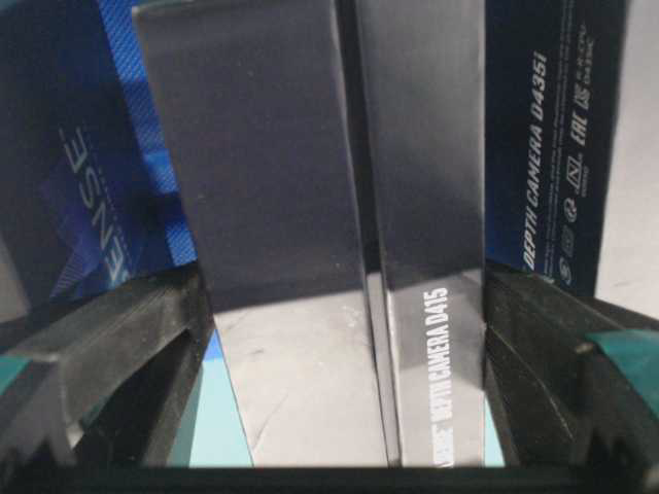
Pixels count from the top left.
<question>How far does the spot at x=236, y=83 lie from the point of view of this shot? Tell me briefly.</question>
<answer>Looks like 10.4 centimeters.</answer>
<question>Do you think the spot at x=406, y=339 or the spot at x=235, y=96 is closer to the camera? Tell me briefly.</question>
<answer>Pretty sure it's the spot at x=235, y=96.</answer>
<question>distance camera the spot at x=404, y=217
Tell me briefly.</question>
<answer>It's about 12.1 centimeters away.</answer>
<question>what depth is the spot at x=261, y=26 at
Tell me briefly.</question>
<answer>It's 10.0 centimeters away.</answer>
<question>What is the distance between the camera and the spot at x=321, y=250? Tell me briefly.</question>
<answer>It's about 12.2 centimeters away.</answer>
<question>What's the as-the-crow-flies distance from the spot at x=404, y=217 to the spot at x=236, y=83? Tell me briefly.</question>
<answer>About 3.9 centimeters.</answer>
